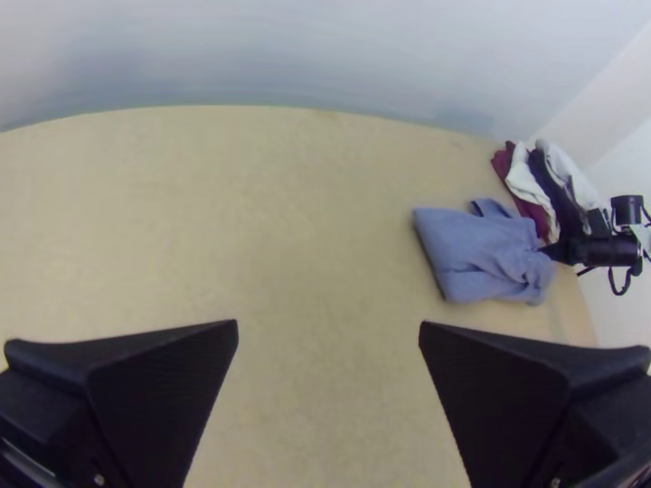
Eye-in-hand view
Point (471, 47) and point (411, 357) differ in depth, and the closer of them is point (411, 357).
The estimated depth of point (243, 173) from the camera is 14.7 inches.
Of point (451, 172) and point (345, 361), the one sitting further away is point (451, 172).
Point (139, 163) lies at roughly 12.8 inches from the camera.
Relative to the camera, point (254, 319) sits at a depth of 11.9 inches.
